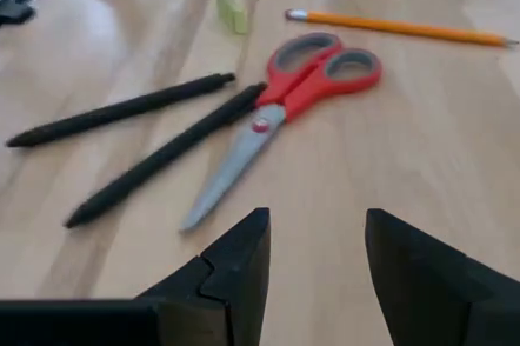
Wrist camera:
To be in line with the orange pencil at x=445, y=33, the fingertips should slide 12.0 cm to the right.
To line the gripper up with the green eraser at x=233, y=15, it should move 5.0 cm to the left and 5.6 cm up.
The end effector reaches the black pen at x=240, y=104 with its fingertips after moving 3.6 cm to the left, 0.3 cm up and 14.4 cm forward.
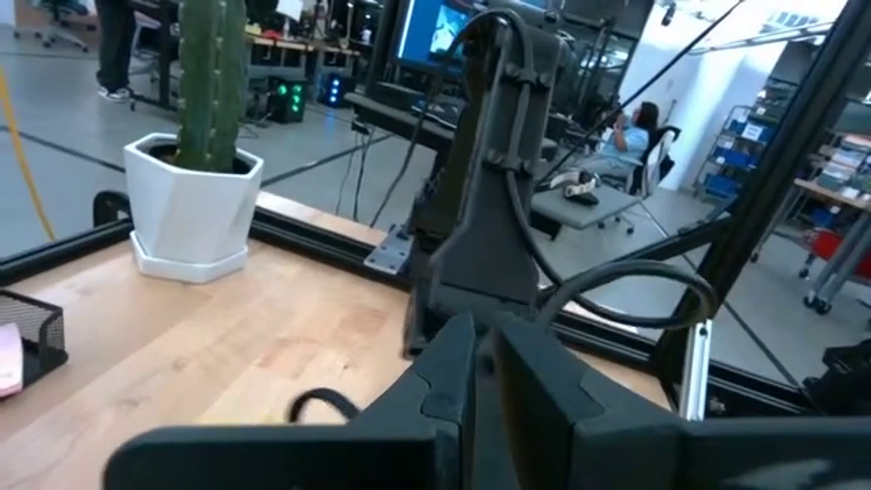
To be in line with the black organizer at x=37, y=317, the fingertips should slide 33.7 cm to the left.
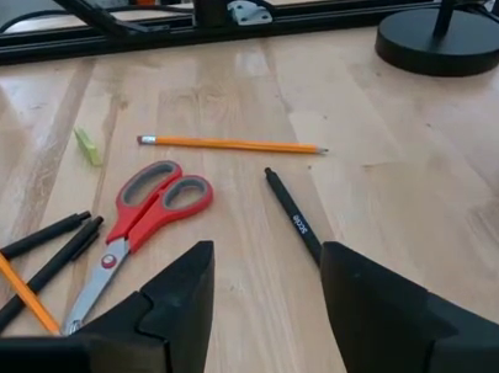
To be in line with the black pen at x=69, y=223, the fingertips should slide 13.9 cm to the left.
